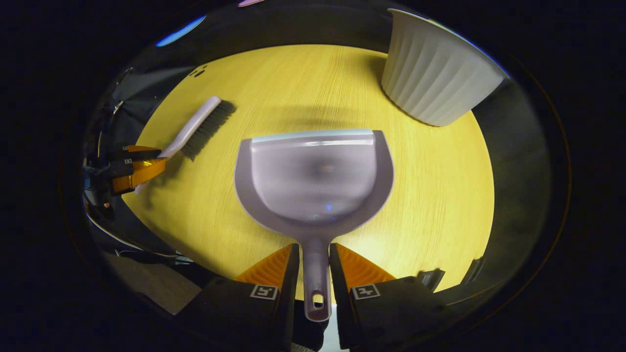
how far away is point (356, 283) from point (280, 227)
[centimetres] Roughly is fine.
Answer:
10
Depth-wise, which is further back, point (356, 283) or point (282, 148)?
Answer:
point (282, 148)
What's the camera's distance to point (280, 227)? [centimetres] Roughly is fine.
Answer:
15
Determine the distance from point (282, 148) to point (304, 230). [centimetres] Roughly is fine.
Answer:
11
